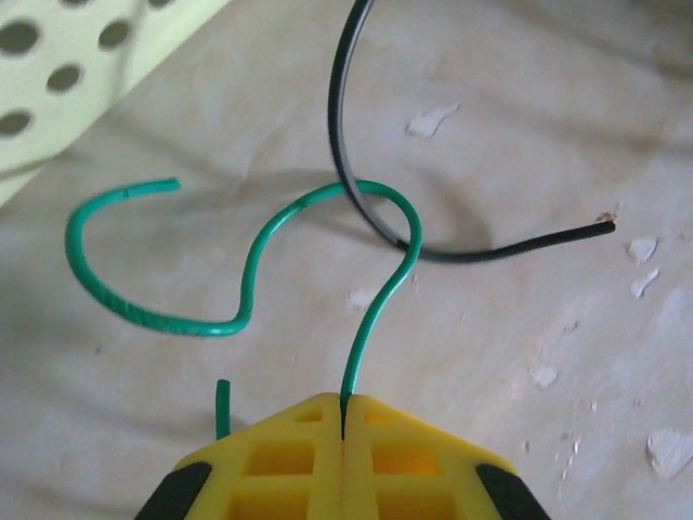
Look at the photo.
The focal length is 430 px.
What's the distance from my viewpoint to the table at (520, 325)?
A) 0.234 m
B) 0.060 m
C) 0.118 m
C
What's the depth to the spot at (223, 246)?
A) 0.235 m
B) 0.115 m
B
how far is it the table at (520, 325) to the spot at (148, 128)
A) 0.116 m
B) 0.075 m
A
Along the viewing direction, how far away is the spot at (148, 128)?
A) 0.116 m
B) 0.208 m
A
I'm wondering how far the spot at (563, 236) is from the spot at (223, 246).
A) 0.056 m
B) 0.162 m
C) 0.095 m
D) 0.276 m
C
